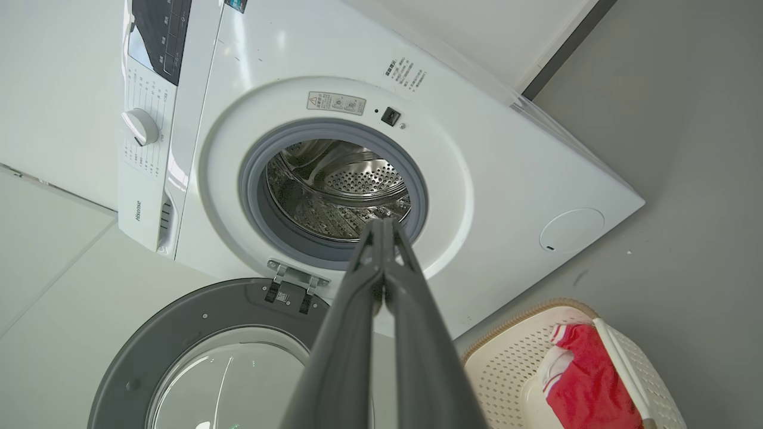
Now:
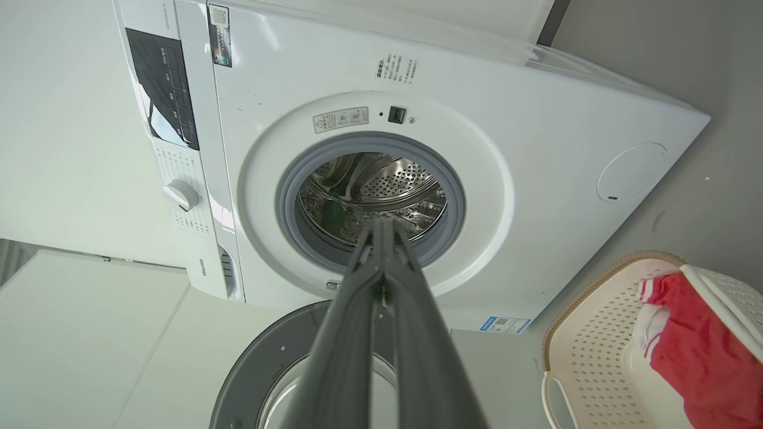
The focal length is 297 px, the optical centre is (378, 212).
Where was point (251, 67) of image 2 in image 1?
[263, 21]
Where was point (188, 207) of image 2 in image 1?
[144, 142]
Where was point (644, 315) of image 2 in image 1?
[550, 355]
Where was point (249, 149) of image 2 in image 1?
[232, 102]
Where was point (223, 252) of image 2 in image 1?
[166, 201]
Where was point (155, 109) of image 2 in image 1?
[135, 28]
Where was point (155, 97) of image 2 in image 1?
[144, 15]
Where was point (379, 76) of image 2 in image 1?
[387, 75]
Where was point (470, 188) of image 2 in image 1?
[434, 205]
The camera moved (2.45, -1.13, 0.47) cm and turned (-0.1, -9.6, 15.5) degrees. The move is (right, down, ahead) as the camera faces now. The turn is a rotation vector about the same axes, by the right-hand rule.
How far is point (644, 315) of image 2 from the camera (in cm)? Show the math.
In image 1: (550, 355)
Lens distortion: too large to triangulate
Depth by eye ≈ 42.2 cm
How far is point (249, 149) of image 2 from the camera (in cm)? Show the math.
In image 1: (232, 102)
Lens distortion: small
Corrected for the turn = (232, 102) rotated by (0.1, 9.6, -15.5) degrees = (267, 143)
Shift in x = 267 − 249 = 18 px
Pixels from centre = 267 − 378 = -111 px
Depth = (focal length × move right − pixels from centre × move ahead) / shift = (297 × 2.45 − (-111) × 0.47) / 18 = (727.65 − (-52.17)) / 18 = 779.82 / 18 = 43.3 cm
